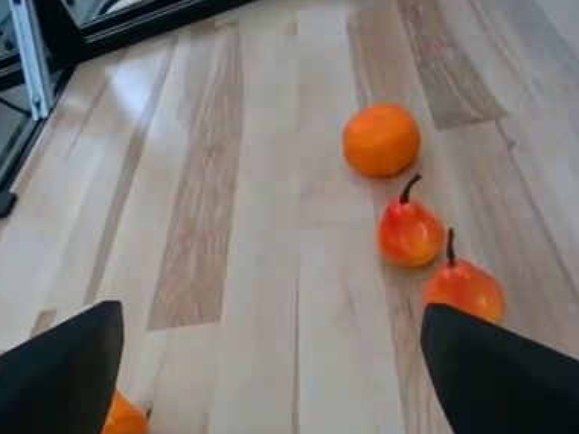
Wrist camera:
The orange fruit near [381, 134] lies at roughly 0.277m from the camera.
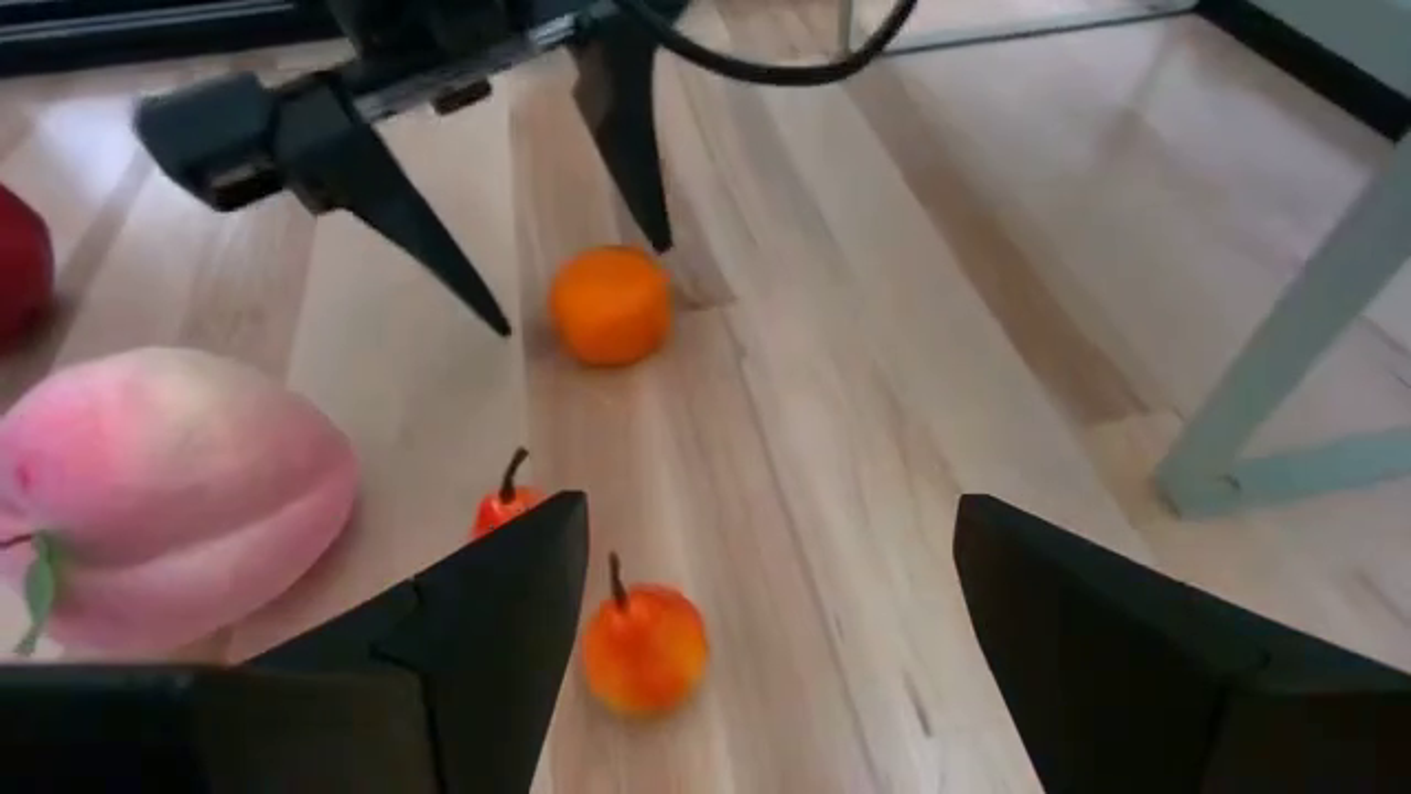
The orange fruit near [609, 296] lies at roughly 0.242m from the camera.
